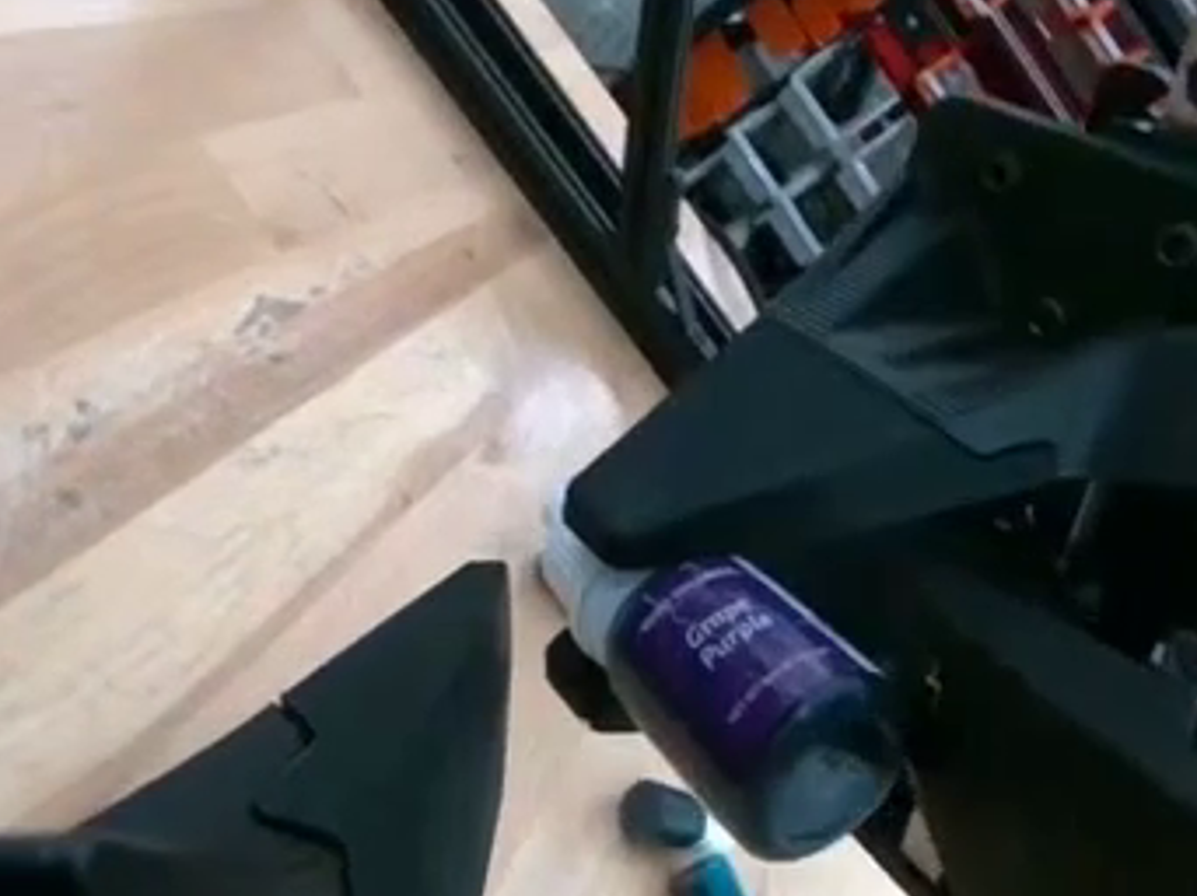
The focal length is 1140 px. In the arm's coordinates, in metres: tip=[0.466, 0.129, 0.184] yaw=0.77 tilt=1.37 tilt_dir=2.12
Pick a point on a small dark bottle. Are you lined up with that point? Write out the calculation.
Small dark bottle: pixel (747, 687)
Where the gripper would land if it went straight down: (696, 605)
Error right in the image ≈ -0.003 m
Error up in the image ≈ -0.014 m
Image right, in the arm's axes = (cos(yaw), sin(yaw)) = (cos(0.77), sin(0.77)) = (0.718, 0.696)
Image up, in the arm's axes = (-sin(yaw), cos(yaw)) = (-0.696, 0.718)
Move = error right × image right + error up × image up = -0.003 × (0.718, 0.696) + (-0.014) × (-0.696, 0.718) = (0.008, -0.012) m
New position = tip + move = (0.466, 0.129) + (0.008, -0.012) = (0.474, 0.117) m
Length of the move = √(0.008² + (-0.012)²) = 0.014 m
Lined up (within 0.02 m)? 0.014 < 0.02, so yes
